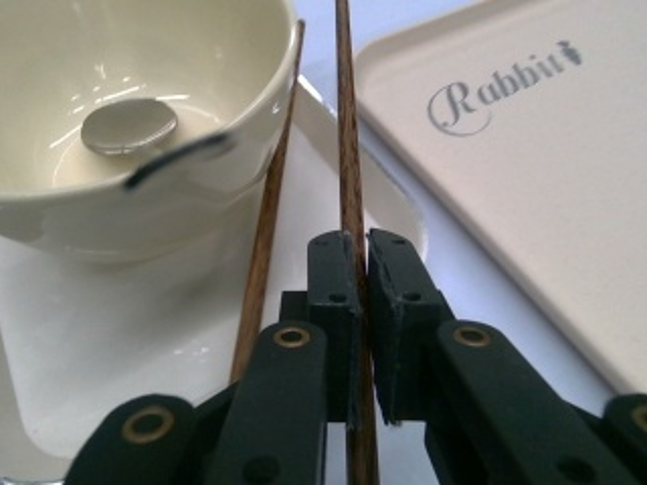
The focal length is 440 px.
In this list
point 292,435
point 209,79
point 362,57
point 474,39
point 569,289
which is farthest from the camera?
point 474,39

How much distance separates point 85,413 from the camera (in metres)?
0.13

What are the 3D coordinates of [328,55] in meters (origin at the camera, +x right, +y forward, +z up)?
(0.002, 0.227, 0.097)

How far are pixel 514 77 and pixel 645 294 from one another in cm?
11.8

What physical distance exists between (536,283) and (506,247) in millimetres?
17

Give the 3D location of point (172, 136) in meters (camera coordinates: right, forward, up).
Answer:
(-0.060, 0.173, 0.043)

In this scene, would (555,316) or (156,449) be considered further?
(555,316)

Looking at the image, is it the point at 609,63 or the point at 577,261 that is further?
the point at 609,63

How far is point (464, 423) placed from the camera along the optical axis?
2.40 inches

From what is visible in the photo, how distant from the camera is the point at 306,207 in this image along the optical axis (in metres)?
0.17

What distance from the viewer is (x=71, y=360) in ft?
0.45

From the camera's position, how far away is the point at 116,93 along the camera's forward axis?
0.586 ft

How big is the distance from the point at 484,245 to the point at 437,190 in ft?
0.09

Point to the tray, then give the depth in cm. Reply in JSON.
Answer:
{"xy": [591, 182], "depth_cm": 18.3}

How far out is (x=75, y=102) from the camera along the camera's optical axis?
17.1 centimetres

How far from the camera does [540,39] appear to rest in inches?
9.26

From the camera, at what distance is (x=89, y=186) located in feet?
0.30
